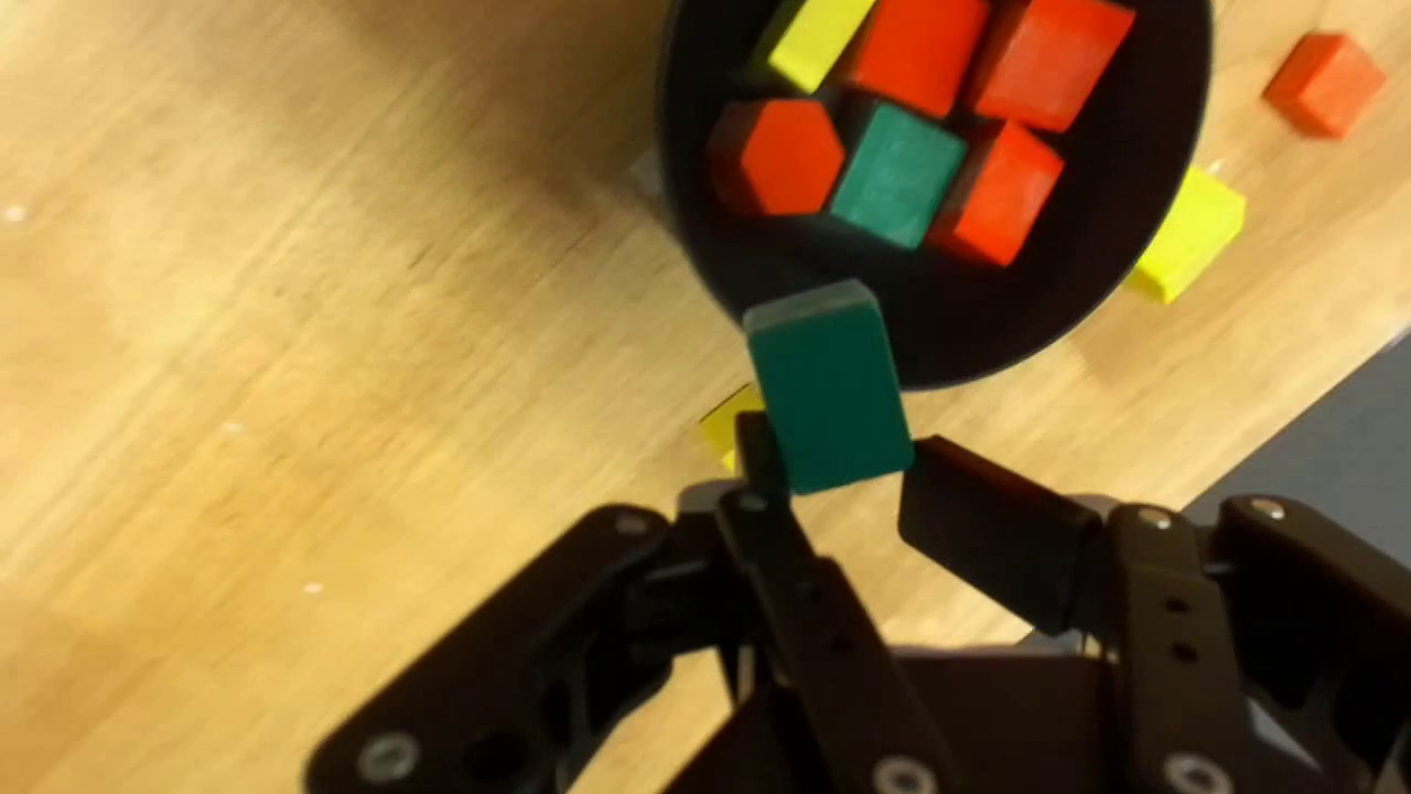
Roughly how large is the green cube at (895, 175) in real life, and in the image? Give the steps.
True size ≈ 4.0 cm
Edge pixels: (869, 232), (923, 119)
Size in pixels = √((923 - 869)² + (232 - 119)²) = 125 px
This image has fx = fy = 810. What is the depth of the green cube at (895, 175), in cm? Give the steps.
Distance from the camera = focal length · true size / size in pixels = 810 · 4.0 / 125 = 25.9 cm
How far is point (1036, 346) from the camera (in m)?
0.265
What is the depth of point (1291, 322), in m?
0.373
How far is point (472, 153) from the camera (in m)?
0.269
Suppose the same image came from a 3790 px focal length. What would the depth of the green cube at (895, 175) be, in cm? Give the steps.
Distance from the camera = focal length · true size / size in pixels = 3790 · 4.0 / 125 = 121.3 cm
